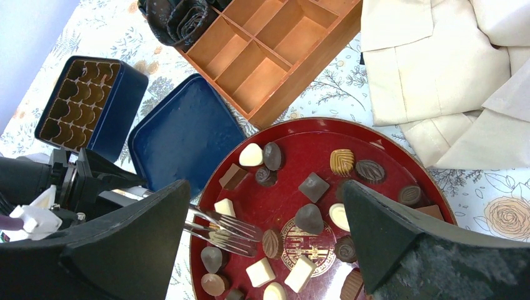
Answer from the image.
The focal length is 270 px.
I need the blue lid @ x=184, y=137 at the wooden divided box @ x=271, y=42. Do I move it left or right in the picture?
Options: right | left
right
Say right or left: where is the round red plate @ x=310, y=137 relative to the gripper jaws in the photo?
Options: left | right
right
Which vertical direction in the image is the wooden divided box @ x=271, y=42 from the round red plate @ x=310, y=137? Answer up or down.
Options: up | down
up
Tell me whether the blue lid @ x=184, y=137 needs to go down or up in the image to reach the wooden divided box @ x=271, y=42.
Options: up | down
up
Is advancing the gripper 30 cm enough to take its fingertips past the round red plate @ x=310, y=137?
Options: No | Yes
Yes
